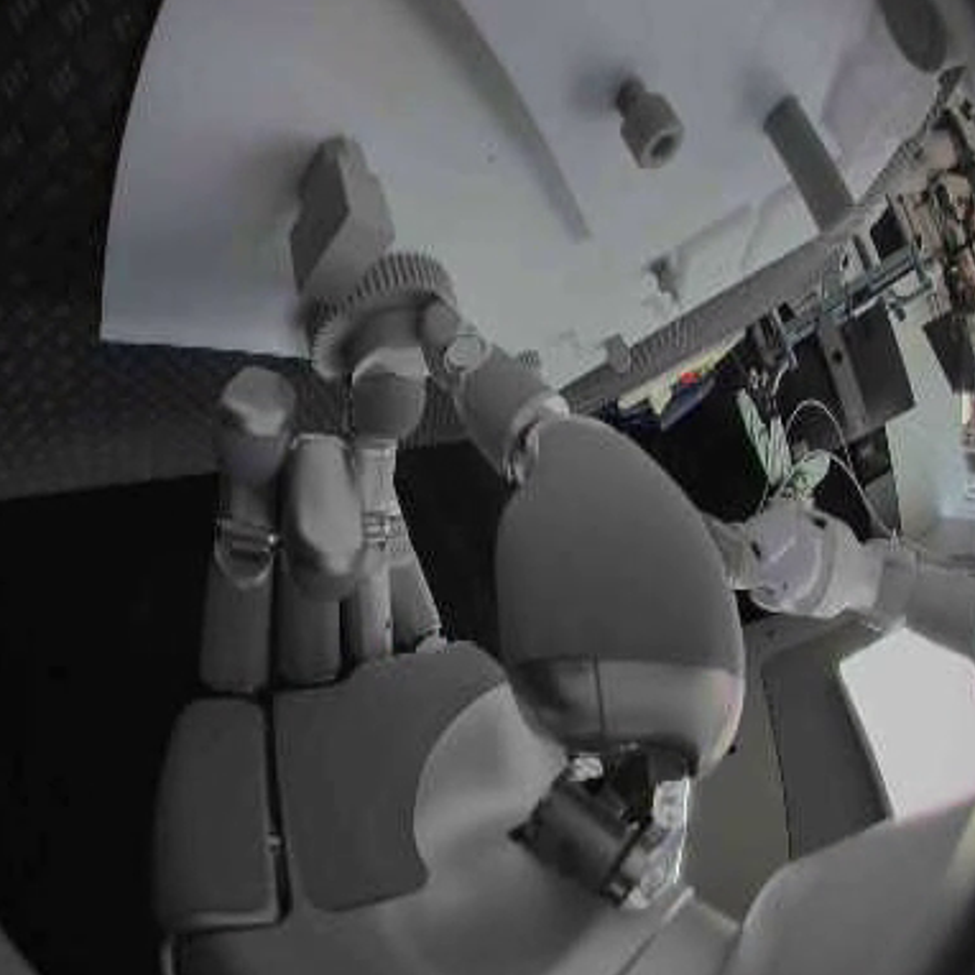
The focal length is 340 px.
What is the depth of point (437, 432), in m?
0.34
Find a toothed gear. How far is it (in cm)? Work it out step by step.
Position in the image: (394, 282)
Edges: (312, 351), (438, 264)
Size in the image = √((438 - 312)² + (351 - 264)²) = 153 px
Real size ≈ 5.0 cm
Distance from the camera = focal length · real size / size in the image = 340 · 5.0 / 153 = 11.1 cm
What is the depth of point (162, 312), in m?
0.08
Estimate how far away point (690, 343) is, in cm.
45.9
